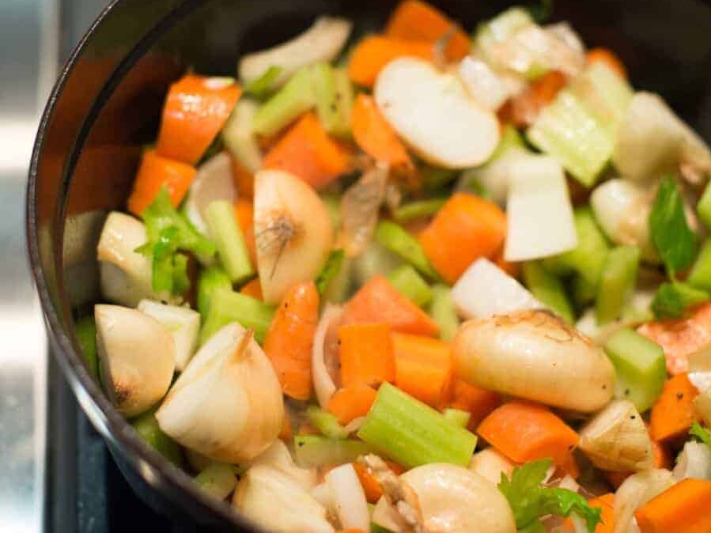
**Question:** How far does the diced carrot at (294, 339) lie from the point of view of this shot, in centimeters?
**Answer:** 43.3 centimeters.

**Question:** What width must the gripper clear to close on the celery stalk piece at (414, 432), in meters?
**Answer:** 0.018 meters.

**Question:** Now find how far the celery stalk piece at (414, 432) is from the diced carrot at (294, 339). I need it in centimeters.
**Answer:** 4.8 centimeters.

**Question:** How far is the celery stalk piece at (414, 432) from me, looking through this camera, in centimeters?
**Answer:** 41.2 centimeters.

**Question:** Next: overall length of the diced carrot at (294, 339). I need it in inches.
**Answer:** 1.4 inches.

